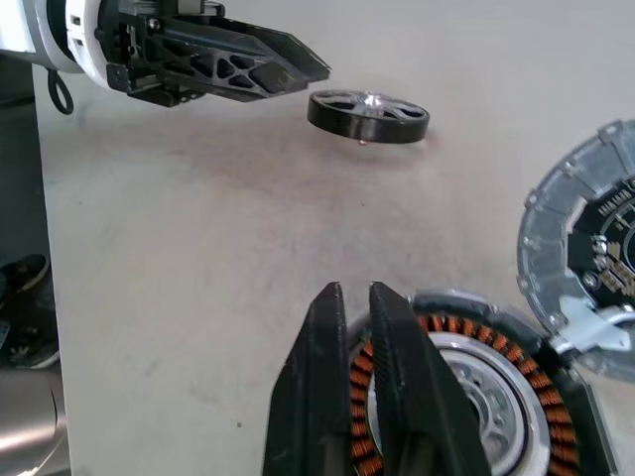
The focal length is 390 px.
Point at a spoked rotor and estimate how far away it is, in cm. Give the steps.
Pixel: (367, 116)
Edges: (308, 110), (427, 125)
Apparent size = sqrt((427 - 308)**2 + (125 - 110)**2) = 120 px
Physical size ~ 7.5 cm
Depth = focal length * physical size / apparent size = 390 * 7.5 / 120 = 24.4 cm
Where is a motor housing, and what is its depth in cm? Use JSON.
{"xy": [476, 388], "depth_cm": 12.9}
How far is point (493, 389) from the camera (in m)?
0.128
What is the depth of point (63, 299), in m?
0.184
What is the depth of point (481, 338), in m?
0.136
